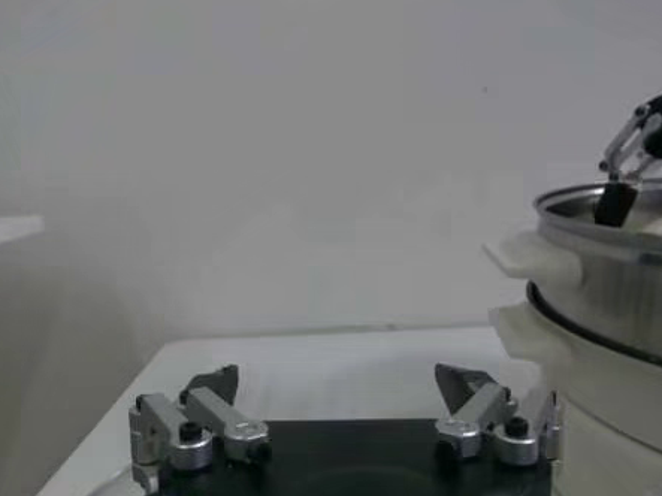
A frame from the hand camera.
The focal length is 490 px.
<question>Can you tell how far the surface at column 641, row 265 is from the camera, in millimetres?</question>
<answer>270 millimetres</answer>
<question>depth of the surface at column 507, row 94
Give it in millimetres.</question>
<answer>639 millimetres</answer>
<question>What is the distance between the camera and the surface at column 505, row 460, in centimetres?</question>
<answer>15.6 centimetres</answer>
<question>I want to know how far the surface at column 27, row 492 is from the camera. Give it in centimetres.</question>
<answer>81.1 centimetres</answer>
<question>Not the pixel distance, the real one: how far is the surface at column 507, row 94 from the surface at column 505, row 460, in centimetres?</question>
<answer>57.5 centimetres</answer>
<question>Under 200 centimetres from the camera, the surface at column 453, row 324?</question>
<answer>yep</answer>
